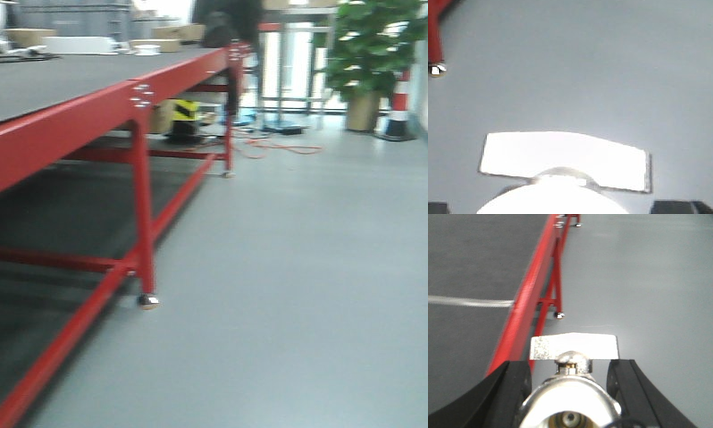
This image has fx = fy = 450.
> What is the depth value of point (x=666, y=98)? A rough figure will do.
Around 5 ft.
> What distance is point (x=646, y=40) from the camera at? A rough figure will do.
Around 6 ft.
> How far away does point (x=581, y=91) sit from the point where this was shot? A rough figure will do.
Around 5 ft.
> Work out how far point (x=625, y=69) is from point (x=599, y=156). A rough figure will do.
Around 5 ft.
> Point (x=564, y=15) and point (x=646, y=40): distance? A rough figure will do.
Around 1 ft.
